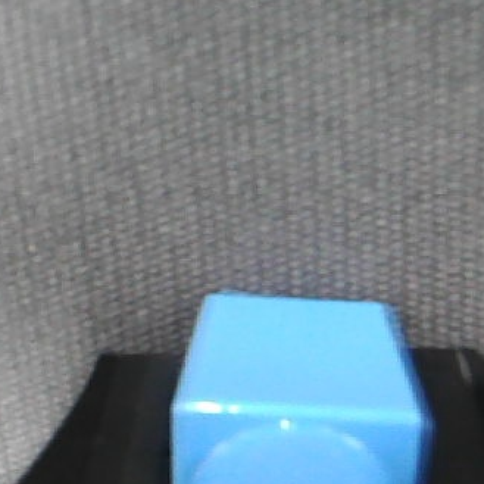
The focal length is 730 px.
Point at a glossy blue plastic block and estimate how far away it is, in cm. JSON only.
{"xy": [300, 420], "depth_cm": 8.0}
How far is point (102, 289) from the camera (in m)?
0.111
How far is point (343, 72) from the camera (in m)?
0.105
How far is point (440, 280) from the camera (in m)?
0.113
